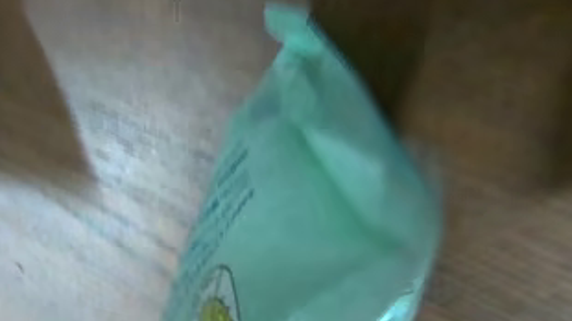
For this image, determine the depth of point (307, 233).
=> 11.0 cm.
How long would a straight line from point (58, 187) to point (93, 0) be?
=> 6.7 cm.
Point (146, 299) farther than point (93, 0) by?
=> 3.1 cm.
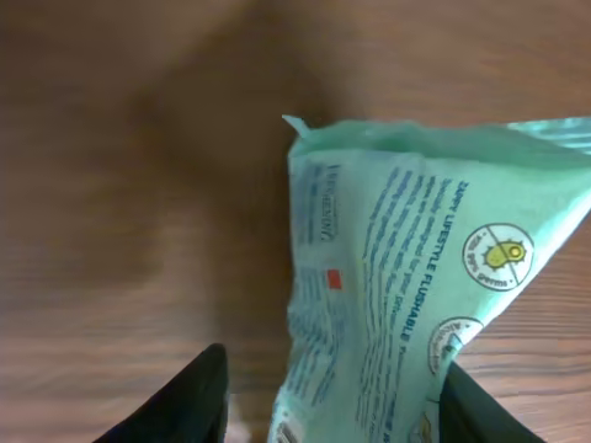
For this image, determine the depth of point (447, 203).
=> 6.9 cm.
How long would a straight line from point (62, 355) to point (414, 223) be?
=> 10.1 cm.
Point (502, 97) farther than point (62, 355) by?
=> 3.8 cm.
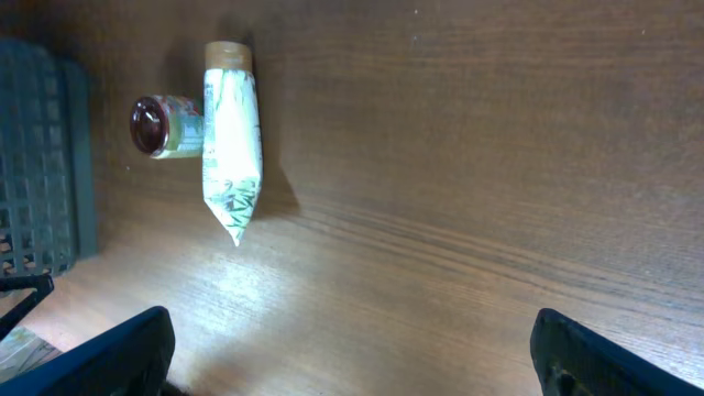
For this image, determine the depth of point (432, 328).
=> 34.1 cm.
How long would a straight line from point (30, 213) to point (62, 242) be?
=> 6.7 cm.
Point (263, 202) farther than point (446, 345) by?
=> 8.0 cm.
